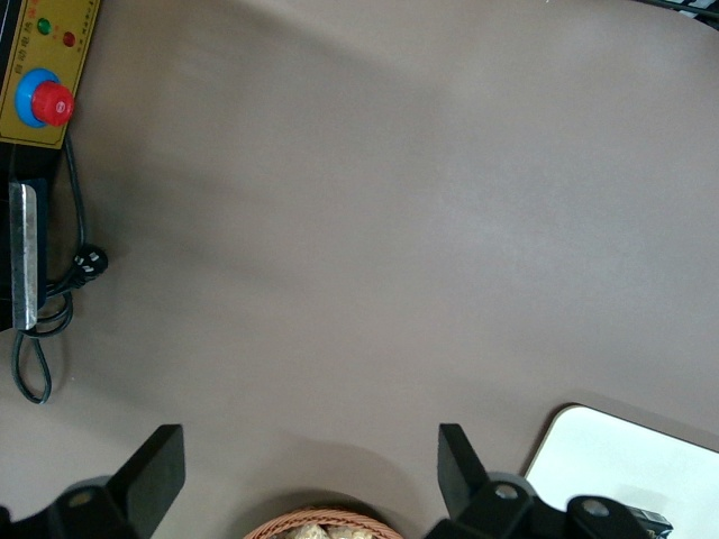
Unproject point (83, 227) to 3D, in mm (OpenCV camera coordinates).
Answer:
(-334, -57, 518)

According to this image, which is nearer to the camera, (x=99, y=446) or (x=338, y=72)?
(x=338, y=72)

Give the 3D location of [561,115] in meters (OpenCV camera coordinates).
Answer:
(0.221, -0.178, 0.482)

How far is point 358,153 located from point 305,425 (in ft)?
1.122

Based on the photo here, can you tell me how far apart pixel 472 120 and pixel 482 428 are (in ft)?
1.221

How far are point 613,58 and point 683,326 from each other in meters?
0.321

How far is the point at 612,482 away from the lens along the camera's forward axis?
55.6 centimetres

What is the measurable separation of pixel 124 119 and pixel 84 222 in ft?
0.433

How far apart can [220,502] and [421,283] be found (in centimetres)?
39.6

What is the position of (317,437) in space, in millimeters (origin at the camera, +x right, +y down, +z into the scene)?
(-58, 208, 557)

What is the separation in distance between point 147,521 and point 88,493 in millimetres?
24

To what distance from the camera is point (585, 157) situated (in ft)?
1.605

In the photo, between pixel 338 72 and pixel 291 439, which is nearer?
pixel 338 72

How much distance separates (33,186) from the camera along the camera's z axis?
444 mm

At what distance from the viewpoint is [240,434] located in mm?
559

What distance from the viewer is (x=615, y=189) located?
0.495m

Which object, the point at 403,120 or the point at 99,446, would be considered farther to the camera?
the point at 99,446

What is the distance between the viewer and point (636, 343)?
0.524m

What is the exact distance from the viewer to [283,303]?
0.527 m

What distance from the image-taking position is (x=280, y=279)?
522 millimetres

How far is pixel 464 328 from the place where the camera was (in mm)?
526
